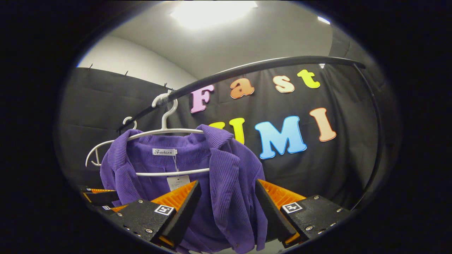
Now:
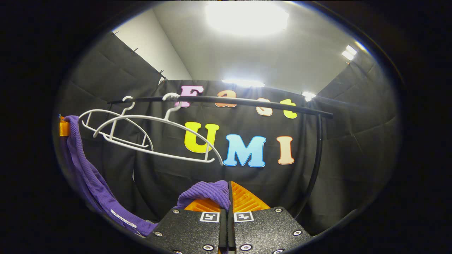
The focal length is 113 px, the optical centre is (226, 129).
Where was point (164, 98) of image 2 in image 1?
[153, 105]
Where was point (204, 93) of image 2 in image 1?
[216, 90]
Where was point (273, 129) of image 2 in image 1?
[302, 104]
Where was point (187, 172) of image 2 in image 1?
hidden
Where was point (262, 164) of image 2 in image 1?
[304, 147]
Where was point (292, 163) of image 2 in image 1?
[335, 137]
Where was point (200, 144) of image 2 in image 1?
hidden
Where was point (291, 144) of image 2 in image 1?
[327, 115]
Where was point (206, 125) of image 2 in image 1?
[230, 122]
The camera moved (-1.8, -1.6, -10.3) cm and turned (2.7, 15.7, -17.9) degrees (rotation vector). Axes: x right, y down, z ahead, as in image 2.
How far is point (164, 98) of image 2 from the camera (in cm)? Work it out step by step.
In image 1: (153, 105)
Lens distortion: too large to triangulate
Estimated depth ~ 26.9 cm
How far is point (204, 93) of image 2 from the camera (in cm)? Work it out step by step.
In image 1: (216, 90)
Lens distortion: too large to triangulate
Estimated depth ~ 111.4 cm
